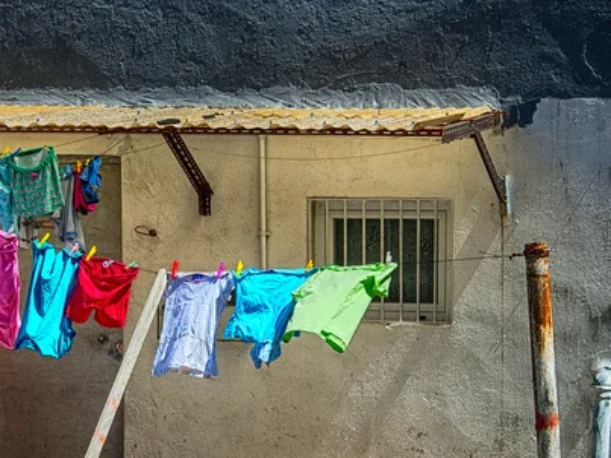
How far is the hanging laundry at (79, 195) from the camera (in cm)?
1040.6
